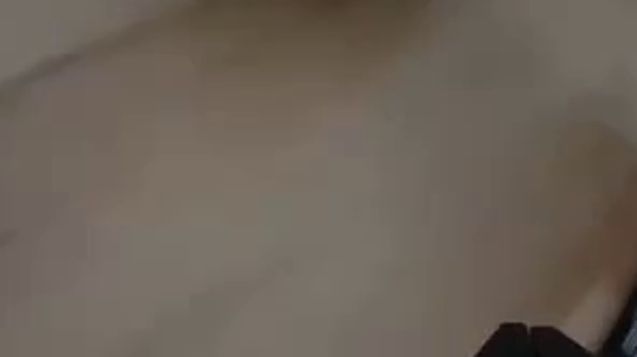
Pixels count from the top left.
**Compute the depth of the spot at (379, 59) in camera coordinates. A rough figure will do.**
9 inches

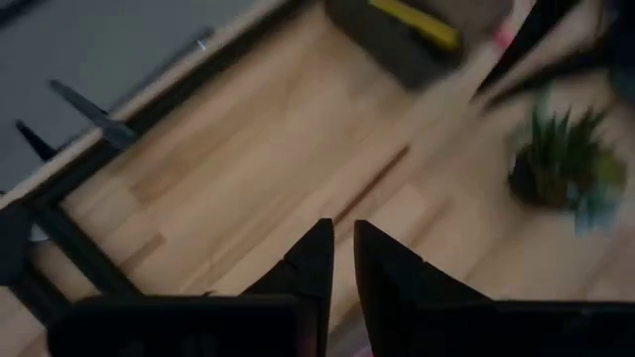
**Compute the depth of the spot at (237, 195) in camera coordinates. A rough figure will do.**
15 inches

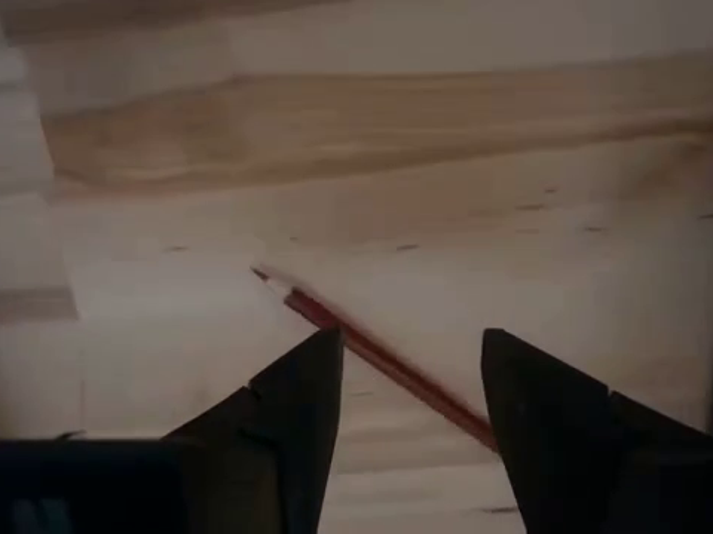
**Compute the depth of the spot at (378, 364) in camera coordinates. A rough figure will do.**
7 inches

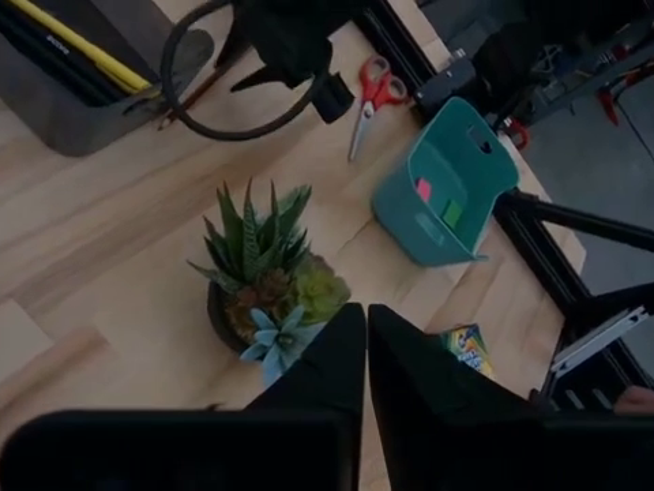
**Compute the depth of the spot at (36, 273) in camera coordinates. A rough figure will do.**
12 inches

